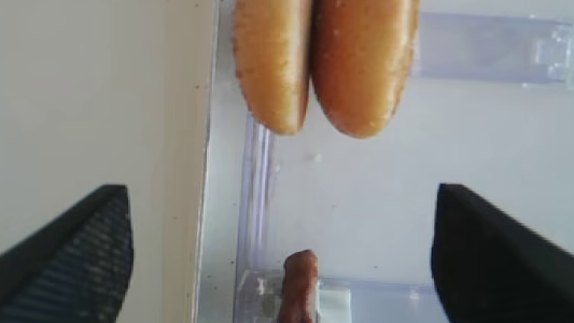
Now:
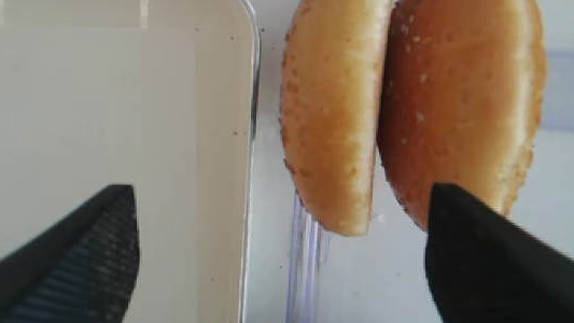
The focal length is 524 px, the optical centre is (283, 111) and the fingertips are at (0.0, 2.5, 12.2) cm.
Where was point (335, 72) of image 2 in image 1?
out of view
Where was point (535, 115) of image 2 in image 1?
[414, 22]
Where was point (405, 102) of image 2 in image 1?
[327, 25]
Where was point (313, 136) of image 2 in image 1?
[255, 39]
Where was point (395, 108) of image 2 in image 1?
[321, 34]
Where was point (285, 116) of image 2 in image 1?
[235, 30]
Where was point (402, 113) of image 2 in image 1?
[324, 35]
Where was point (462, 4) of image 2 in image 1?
out of view
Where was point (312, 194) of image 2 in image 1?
[254, 89]
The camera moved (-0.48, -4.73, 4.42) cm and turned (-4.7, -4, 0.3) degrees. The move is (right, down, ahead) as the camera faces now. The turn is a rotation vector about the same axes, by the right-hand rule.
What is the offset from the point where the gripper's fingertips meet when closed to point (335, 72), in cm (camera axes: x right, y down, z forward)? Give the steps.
Match in image 1: out of view, so can't triangulate
Depth ≈ 13.1 cm
Right of the camera = (x − centre x) × depth ÷ focal length = (335 − 283) × 13.1 ÷ 524 = 1.3 cm
Down from the camera = (y − centre y) × depth ÷ focal length = (72 − 111) × 13.1 ÷ 524 = -1.0 cm
From the fingertips = (right, down, depth) − fingertips = (1.3, -1.0, 13.1) − (0.0, 2.5, 12.2) = (1.3, -3.5, 0.9) cm
If I closed now, would that point be between the fingertips? no
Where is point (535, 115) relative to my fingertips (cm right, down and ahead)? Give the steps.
Match in image 1: (414, 22)
Lens distortion: small
Corrected for the turn = (414, 22) rotated by (4.7, 4, -0.3) degrees = (456, -26)
Shift in y = -26 − 115 = -141 px
Pixels from centre = -26 − 111 = -137 px
Depth = (focal length × move down − pixels from centre × move ahead) ÷ shift = (524 × (-4.73) − (-137) × 4.42) ÷ (-141) = (-2478.52 − (-605.54)) ÷ (-141) = -1872.98 ÷ (-141) = 13.3 cm
Right of the camera = (x − centre x) × depth ÷ focal length = (535 − 283) × 13.3 ÷ 524 = 6.4 cm
Down from the camera = (y − centre y) × depth ÷ focal length = (115 − 111) × 13.3 ÷ 524 = 0.1 cm
From the fingertips = (right, down, depth) − fingertips = (6.4, 0.1, 13.3) − (0.0, 2.5, 12.2) = (6.4, -2.4, 1.1) cm
If I closed now, would that point be between the fingertips? no
